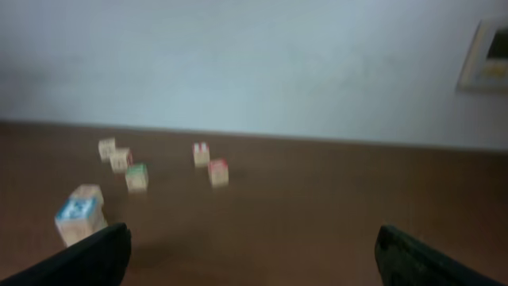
Query: Is the gripper going to be short of the pale wood block at (200, 148) even after moving 30 cm in the direction it points? Write 1 for yes and 0 for no.
Result: 1
Query: What left-right shift would put the TCP in line with the pale wood block at (200, 148)? No need to be exact. Tell me briefly.
Result: Around 11 cm left.
